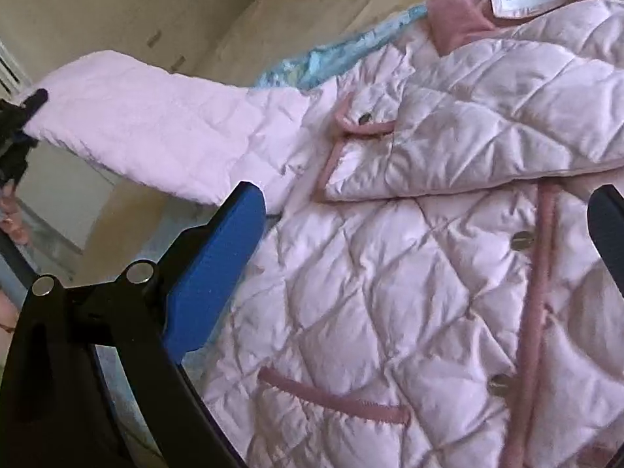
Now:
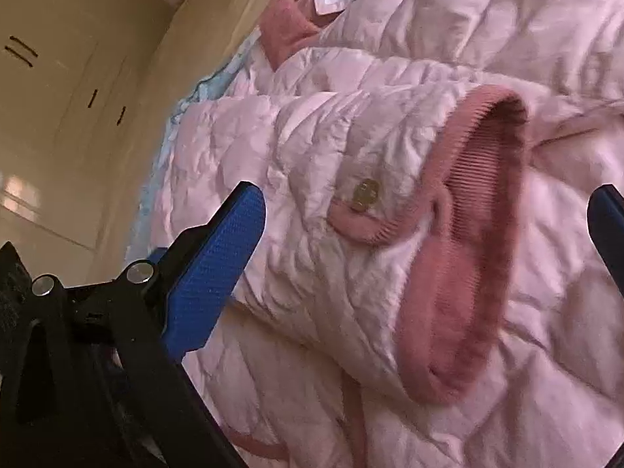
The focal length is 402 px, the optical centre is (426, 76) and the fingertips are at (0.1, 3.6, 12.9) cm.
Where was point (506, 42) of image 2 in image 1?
out of view
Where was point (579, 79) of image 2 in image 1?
out of view
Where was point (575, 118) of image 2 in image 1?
out of view
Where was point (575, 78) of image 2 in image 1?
out of view
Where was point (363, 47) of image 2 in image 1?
[566, 45]
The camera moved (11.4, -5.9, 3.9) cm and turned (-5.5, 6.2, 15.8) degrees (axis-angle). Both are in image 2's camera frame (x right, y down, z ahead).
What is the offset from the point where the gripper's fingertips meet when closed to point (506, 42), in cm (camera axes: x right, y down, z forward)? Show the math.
Match in image 1: out of view, so can't triangulate
Depth by eye ≈ 21.4 cm
Right of the camera = (x − centre x) × depth / focal length = (506 − 426) × 21.4 / 402 = 4.3 cm
Down from the camera = (y − centre y) × depth / focal length = (42 − 76) × 21.4 / 402 = -1.8 cm
From the fingertips = (right, down, depth) − fingertips = (4.3, -1.8, 21.4) − (0.1, 3.6, 12.9) = (4.2, -5.4, 8.5) cm
Between the fingers? no
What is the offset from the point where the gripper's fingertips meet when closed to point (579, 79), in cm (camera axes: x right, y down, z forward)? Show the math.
Match in image 1: out of view, so can't triangulate
Depth by eye ≈ 17.6 cm
Right of the camera ≈ 7.1 cm
Down from the camera ≈ 0.1 cm
From the fingertips = (right, down, depth) − fingertips = (7.1, 0.1, 17.6) − (0.1, 3.6, 12.9) = (7.0, -3.5, 4.7) cm
Between the fingers? no
